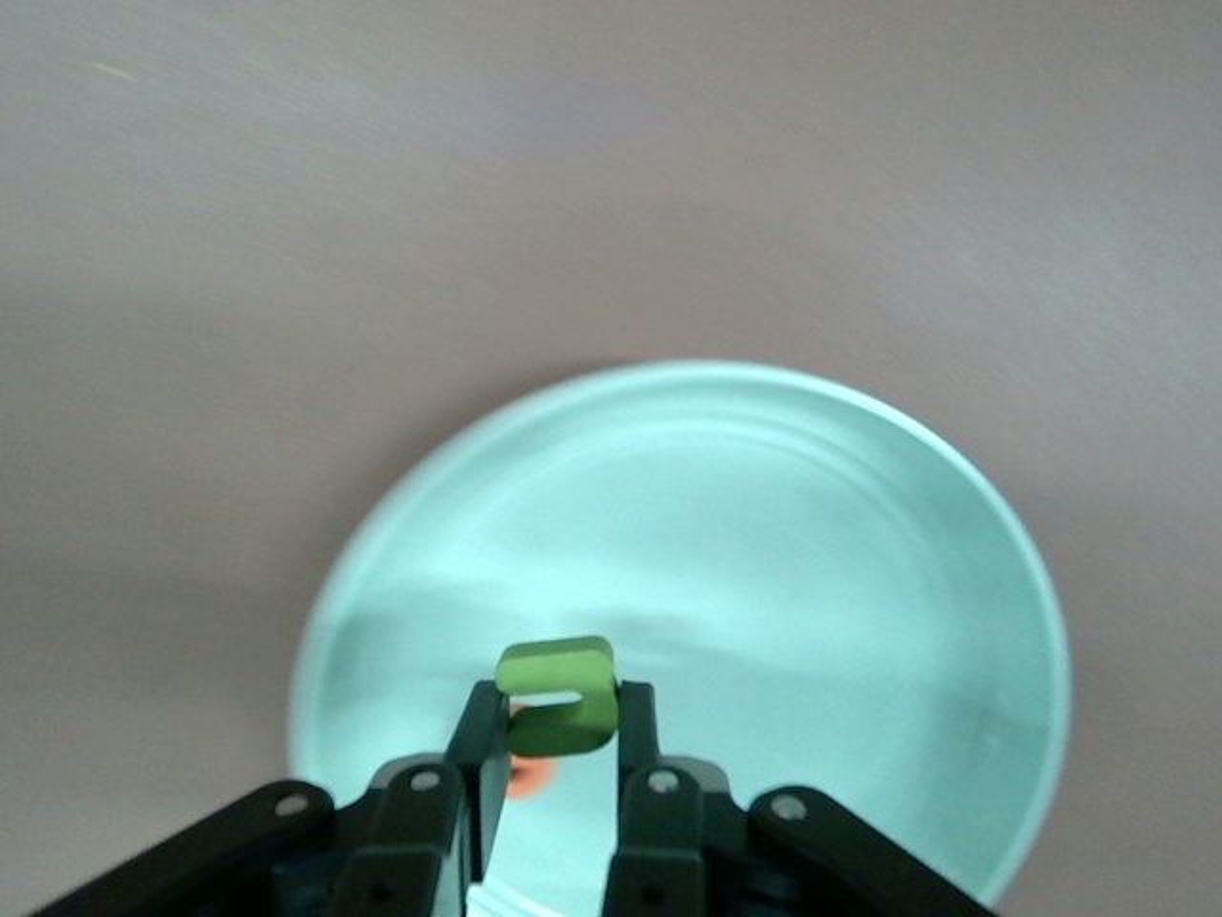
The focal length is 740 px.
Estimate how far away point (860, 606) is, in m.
0.203
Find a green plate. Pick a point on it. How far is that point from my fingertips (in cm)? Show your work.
Where the fingertips would meet: pixel (567, 730), depth: about 16.4 cm
Green plate: pixel (829, 600), depth: about 20.3 cm
Ahead = object depth - fingertip depth = 20.3 - 16.4 = 3.9 cm
Right of the fingertips: about 6.9 cm
Down from the fingertips: about -2.2 cm
Total distance = sqrt(ahead^2 + right^2 + down^2) = sqrt(3.9^2 + 6.9^2 + (-2.2)^2) = 8.2 cm
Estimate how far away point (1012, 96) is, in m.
0.185
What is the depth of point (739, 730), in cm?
21.0
